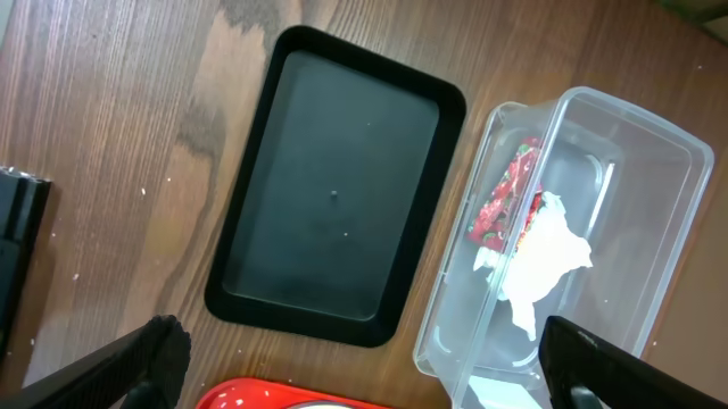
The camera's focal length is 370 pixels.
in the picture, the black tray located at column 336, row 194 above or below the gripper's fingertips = above
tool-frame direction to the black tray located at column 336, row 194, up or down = down
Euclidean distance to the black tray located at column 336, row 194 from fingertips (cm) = 28.5
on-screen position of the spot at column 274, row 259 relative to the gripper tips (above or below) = above
